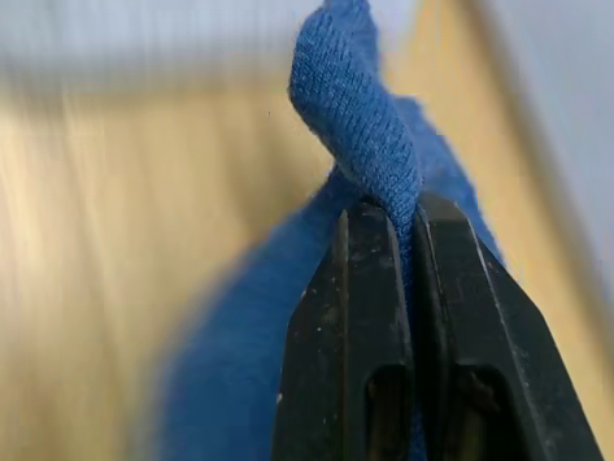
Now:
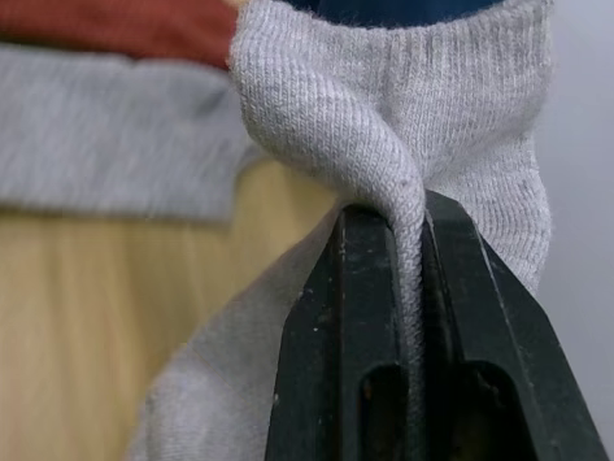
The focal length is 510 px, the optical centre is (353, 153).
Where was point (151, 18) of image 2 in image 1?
out of view
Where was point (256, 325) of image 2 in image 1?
moved
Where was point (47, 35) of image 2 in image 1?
out of view
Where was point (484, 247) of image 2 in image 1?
on the gripper
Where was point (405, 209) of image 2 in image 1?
moved
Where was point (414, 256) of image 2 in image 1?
moved
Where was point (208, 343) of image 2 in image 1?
moved
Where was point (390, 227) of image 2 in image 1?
on the gripper
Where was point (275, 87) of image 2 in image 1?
moved
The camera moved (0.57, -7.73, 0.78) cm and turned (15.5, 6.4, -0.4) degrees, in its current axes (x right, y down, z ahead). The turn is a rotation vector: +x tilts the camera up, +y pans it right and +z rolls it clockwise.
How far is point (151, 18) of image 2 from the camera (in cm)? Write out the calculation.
Match in image 1: out of view, so can't triangulate
Depth ≈ 27.1 cm
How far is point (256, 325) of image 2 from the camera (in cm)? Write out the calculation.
Match in image 1: it moved, so can't triangulate
Depth ≈ 10.1 cm
